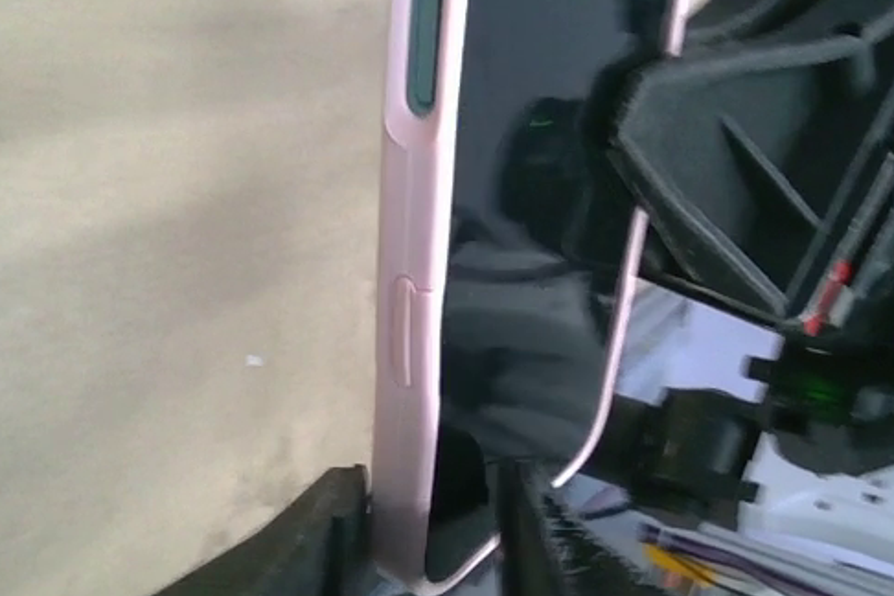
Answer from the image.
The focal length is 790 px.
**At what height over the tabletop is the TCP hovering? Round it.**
approx. 14 cm

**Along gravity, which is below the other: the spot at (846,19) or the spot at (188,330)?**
the spot at (188,330)

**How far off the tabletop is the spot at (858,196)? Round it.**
approx. 19 cm

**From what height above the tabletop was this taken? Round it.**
approx. 22 cm

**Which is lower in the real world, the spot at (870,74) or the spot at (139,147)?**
the spot at (139,147)

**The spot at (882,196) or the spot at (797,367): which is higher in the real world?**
the spot at (882,196)

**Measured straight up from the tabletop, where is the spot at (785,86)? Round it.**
approx. 17 cm

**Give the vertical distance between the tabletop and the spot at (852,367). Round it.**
approx. 19 cm

